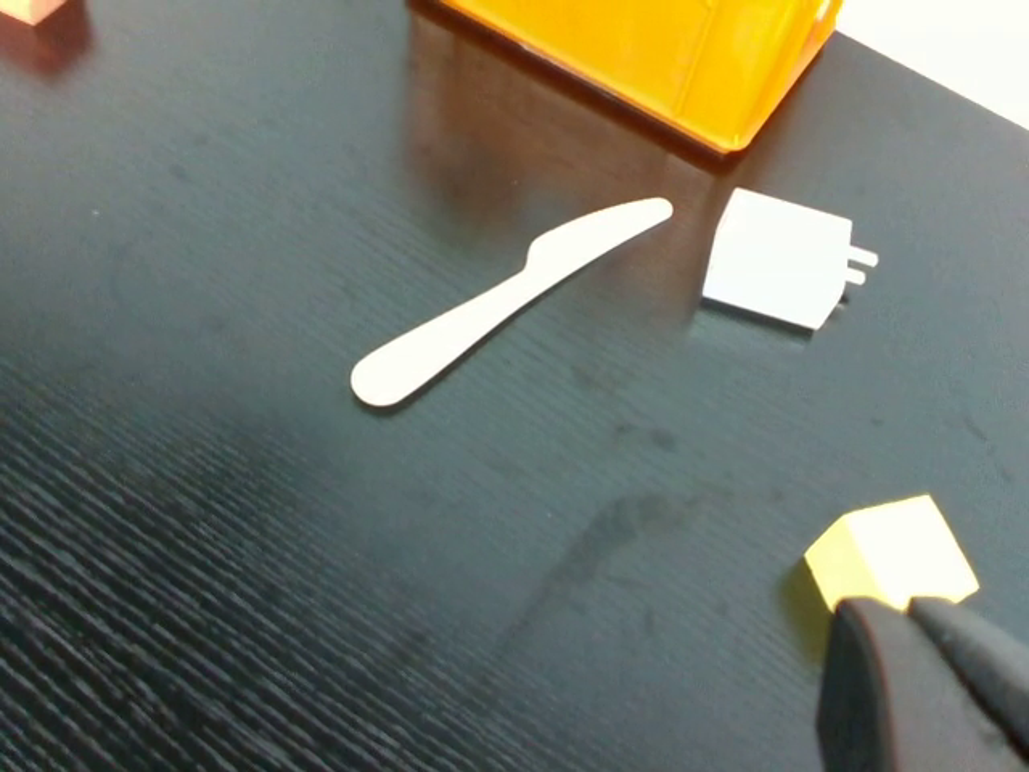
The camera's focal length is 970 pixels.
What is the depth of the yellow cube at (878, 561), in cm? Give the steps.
Physical span ≈ 5.0 cm
Opposite edges: (812, 577), (956, 544)
Span in the image = sqrt((956 - 812)^2 + (577 - 544)^2) = 148 px
Distance from the camera = focal length * physical span / span in the image = 970 * 5.0 / 148 = 32.8 cm
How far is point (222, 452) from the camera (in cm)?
35.1
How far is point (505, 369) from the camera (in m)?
0.39
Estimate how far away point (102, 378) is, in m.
0.36
